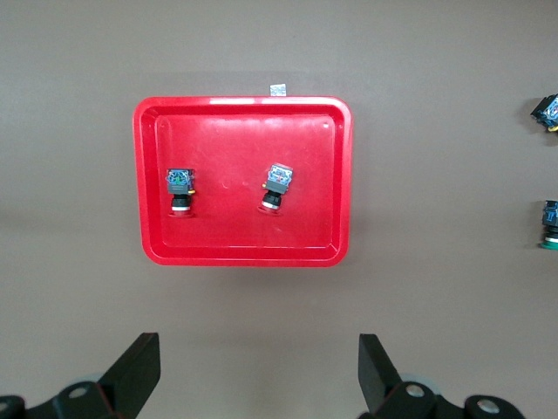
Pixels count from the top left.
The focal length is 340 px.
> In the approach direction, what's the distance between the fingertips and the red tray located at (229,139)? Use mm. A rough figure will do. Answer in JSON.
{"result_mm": 384}
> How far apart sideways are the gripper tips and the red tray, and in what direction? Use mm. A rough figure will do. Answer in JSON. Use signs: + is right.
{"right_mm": -72}
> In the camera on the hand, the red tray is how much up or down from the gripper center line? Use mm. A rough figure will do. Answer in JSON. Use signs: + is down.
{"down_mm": -146}
